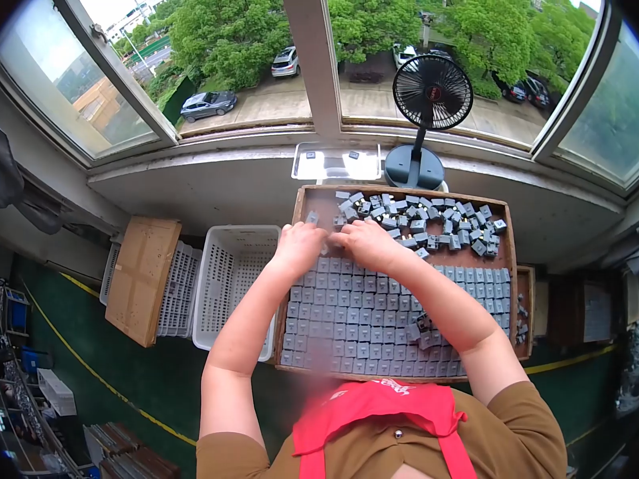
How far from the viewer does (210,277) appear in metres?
1.045

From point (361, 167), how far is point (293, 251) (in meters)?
0.381

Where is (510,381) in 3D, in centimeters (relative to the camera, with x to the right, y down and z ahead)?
(24.2, 17.8, 19.9)

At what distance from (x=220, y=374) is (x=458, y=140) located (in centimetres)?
77.2

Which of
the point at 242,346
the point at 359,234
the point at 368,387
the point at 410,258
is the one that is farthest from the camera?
the point at 359,234

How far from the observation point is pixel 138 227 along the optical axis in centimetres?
108.2

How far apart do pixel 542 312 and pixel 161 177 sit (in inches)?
101.71

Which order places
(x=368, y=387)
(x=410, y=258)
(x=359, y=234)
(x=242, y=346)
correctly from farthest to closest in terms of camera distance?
(x=359, y=234) > (x=410, y=258) > (x=242, y=346) > (x=368, y=387)

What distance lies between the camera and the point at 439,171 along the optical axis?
581mm

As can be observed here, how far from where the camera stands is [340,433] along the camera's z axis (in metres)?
0.208

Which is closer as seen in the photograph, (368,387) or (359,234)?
(368,387)

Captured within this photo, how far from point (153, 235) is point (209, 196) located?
14.15 inches

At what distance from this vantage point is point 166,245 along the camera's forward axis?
1.020m

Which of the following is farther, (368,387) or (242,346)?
(242,346)

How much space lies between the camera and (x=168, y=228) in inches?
41.29

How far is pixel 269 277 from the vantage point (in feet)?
1.249

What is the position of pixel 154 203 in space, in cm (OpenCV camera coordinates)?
(-97.4, -21.9, 120.7)

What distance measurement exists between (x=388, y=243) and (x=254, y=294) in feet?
0.731

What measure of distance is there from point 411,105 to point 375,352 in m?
0.487

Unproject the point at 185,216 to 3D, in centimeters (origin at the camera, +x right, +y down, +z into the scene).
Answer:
(-76.1, -13.6, 125.1)

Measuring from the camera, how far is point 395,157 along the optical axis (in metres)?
0.615

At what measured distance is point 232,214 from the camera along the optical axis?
1193mm
